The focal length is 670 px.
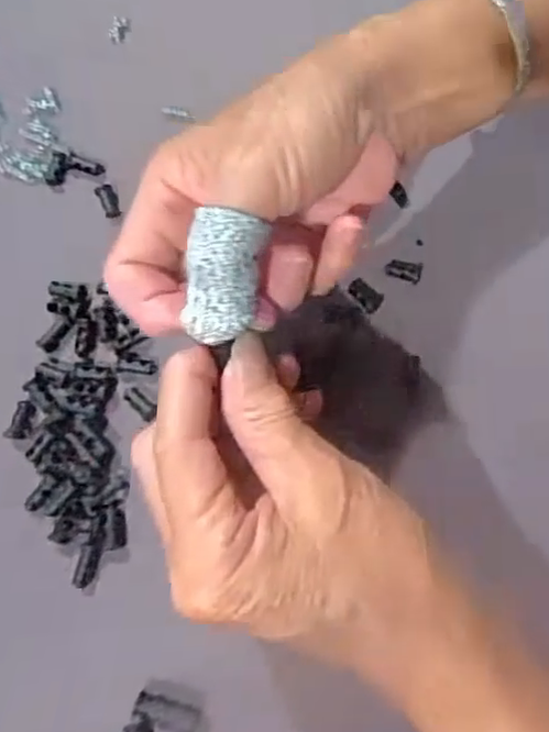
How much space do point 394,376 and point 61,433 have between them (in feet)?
0.47

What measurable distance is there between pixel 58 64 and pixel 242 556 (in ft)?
1.74

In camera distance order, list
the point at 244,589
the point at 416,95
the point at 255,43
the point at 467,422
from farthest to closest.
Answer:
the point at 255,43
the point at 467,422
the point at 416,95
the point at 244,589

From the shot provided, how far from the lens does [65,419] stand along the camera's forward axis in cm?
31.5

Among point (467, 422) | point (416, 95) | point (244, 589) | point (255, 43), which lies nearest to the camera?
point (244, 589)

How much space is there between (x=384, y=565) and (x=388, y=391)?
0.10 metres

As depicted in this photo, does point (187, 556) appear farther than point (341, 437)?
No

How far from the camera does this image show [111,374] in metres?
0.32

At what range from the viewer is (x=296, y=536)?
0.686 ft

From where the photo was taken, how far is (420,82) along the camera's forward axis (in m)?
0.23

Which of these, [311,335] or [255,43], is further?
[255,43]

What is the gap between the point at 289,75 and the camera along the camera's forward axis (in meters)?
0.23

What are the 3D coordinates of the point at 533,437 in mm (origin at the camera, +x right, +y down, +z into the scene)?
(115, 32, 286)

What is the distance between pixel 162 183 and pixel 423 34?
0.370 feet

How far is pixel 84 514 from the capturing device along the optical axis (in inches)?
11.95

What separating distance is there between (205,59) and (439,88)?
410mm

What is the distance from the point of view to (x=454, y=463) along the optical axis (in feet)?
0.94

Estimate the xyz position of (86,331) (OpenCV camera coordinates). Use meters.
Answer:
(-0.081, -0.018, 0.324)

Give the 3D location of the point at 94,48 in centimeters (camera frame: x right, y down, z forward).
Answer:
(-15.1, -27.7, 58.4)

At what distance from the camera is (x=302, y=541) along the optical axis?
208 millimetres

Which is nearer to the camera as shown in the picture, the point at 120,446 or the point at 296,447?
the point at 296,447

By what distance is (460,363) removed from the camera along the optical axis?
29.5 cm

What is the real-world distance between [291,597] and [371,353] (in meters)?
0.12
